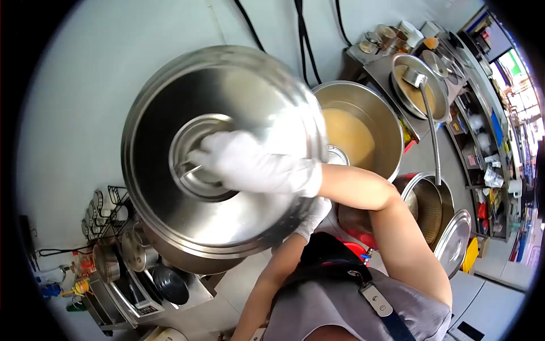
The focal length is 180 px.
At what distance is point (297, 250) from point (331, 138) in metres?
0.604

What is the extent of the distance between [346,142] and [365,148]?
0.327ft

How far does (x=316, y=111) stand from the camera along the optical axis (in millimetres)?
318

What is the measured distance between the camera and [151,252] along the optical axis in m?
0.533

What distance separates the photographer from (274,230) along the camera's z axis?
325 mm

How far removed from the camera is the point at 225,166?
0.213m

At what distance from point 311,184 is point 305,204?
0.100 m

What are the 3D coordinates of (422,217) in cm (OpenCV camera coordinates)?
(77.8, 21.0, 72.7)

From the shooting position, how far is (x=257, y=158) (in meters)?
0.240

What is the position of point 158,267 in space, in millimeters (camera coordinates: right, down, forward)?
(-562, 393, 557)

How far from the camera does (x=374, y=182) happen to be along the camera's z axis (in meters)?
0.253

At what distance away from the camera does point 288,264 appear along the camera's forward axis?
1.193 feet

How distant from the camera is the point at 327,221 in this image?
1388 mm

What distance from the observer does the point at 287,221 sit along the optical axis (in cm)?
32.6

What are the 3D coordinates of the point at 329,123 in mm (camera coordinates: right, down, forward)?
(231, -282, 827)
